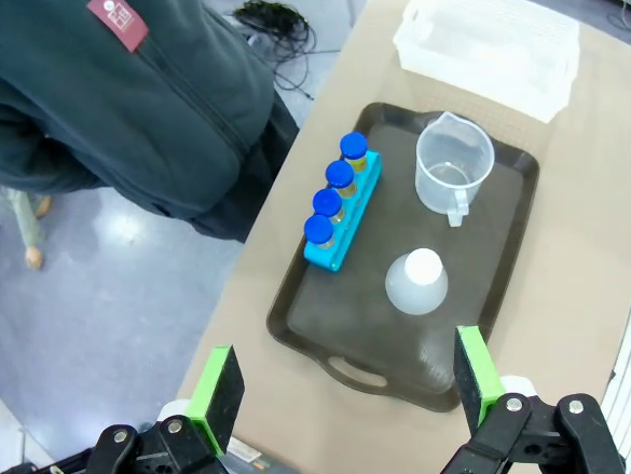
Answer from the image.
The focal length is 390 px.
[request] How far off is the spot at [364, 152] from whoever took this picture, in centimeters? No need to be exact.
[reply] Around 47 cm.
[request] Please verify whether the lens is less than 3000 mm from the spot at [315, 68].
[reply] yes
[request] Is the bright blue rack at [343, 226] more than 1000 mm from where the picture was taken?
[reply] no
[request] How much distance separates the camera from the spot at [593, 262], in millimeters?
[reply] Roughly 483 mm.
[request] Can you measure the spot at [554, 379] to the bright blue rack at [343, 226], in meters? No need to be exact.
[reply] Roughly 0.37 m.
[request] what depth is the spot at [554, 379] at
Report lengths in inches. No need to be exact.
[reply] Depth: 18 in.
